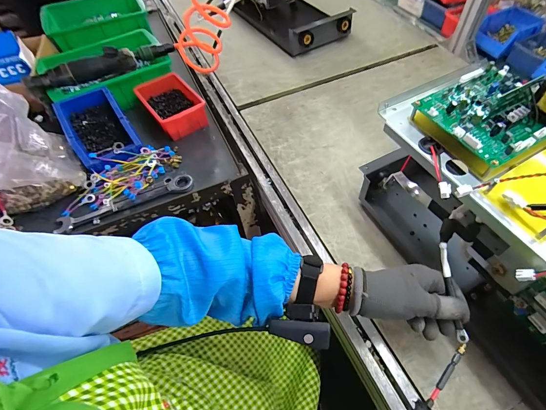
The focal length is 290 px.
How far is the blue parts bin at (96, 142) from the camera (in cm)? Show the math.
Opposite edges: (77, 96), (112, 166)
Actual size across the view ≈ 14.9 cm
Size in pixels = √((112 − 77)² + (166 − 96)²) = 78 px
Distance = focal length × actual size ÷ size in pixels = 290 × 14.9 ÷ 78 = 55.4 cm
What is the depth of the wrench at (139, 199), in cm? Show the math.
Opposite edges: (54, 230), (193, 179)
Actual size across the view ≈ 25.9 cm
Size in pixels = √((193 − 54)² + (230 − 179)²) = 148 px
Distance = focal length × actual size ÷ size in pixels = 290 × 25.9 ÷ 148 = 50.8 cm
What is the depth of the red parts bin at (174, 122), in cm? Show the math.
Opposite edges: (153, 79), (195, 131)
Actual size across the view ≈ 14.2 cm
Size in pixels = √((195 − 153)² + (131 − 79)²) = 67 px
Distance = focal length × actual size ÷ size in pixels = 290 × 14.2 ÷ 67 = 61.5 cm
